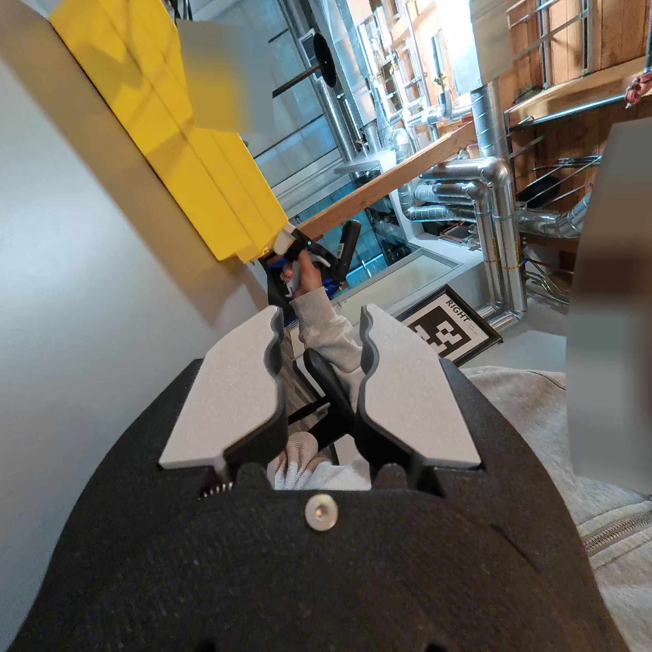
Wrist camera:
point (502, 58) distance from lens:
2.03 meters.
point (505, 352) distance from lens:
2.82 meters.
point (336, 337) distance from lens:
0.51 meters.
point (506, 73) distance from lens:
2.51 meters.
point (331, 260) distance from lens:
0.53 meters.
